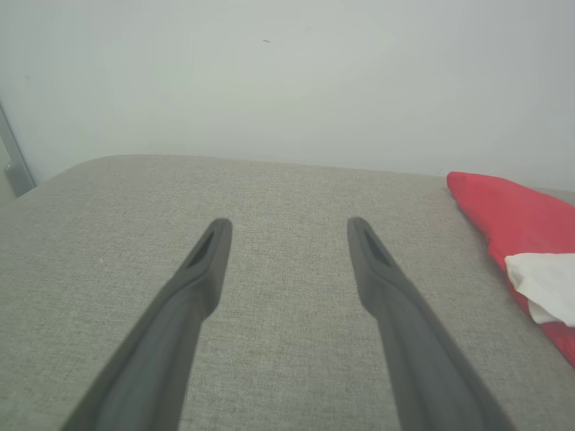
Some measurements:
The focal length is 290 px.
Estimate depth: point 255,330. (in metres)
0.211 m
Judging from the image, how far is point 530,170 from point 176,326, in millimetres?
758 mm
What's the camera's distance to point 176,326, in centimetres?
6.7 cm
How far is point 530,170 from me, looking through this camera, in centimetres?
58.2 cm
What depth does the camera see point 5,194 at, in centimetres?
70.2 cm
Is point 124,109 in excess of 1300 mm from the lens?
No
